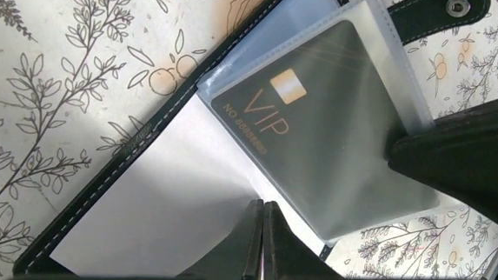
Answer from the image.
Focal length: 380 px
Operator: Determine whether the black card is narrower than 1.3 inches. Yes or no?
Robot: no
Operator: What depth does the camera see the card holder seen at <422, 18> at (inches)? Tell me briefly.
Robot: Roughly 5.8 inches.
